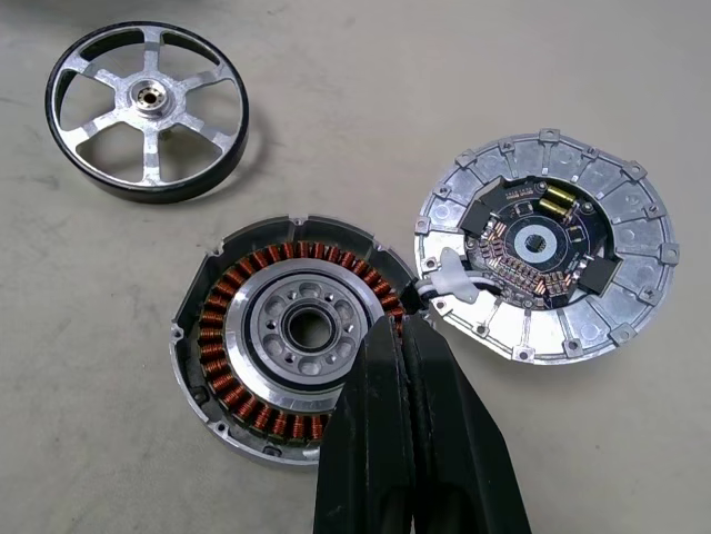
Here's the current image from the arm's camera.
Farther one, point (164, 206) or point (242, 287)? Answer: When point (164, 206) and point (242, 287) are compared by camera distance, the farther is point (164, 206).
camera to point (537, 348) longer than camera to point (420, 456)? (yes/no) Answer: Yes.
More than 10 inches between the camera and point (60, 358)? (yes/no) Answer: No.
How far is point (366, 249) from me, looking through this camera in inches? Answer: The distance from the camera to point (366, 249) is 6.6 inches.
Is point (444, 185) nearer than 4 inches to the camera or not? (yes/no) Answer: No.
